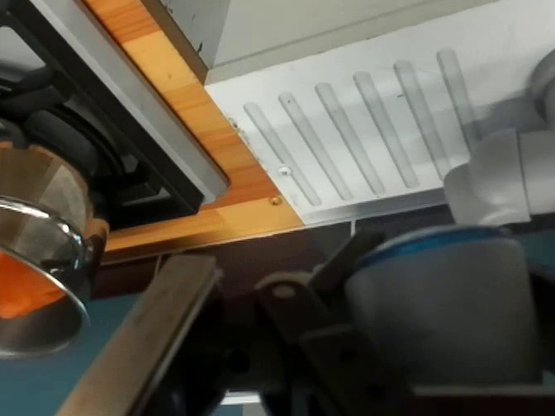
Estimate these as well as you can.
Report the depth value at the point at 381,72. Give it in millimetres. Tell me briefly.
Roughly 261 millimeters from the viewpoint.
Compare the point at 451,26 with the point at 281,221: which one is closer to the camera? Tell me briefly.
That would be the point at 451,26.
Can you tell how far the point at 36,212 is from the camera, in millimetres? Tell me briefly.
Roughly 233 millimeters.
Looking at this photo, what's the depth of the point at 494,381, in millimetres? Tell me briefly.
Looks like 118 millimeters.
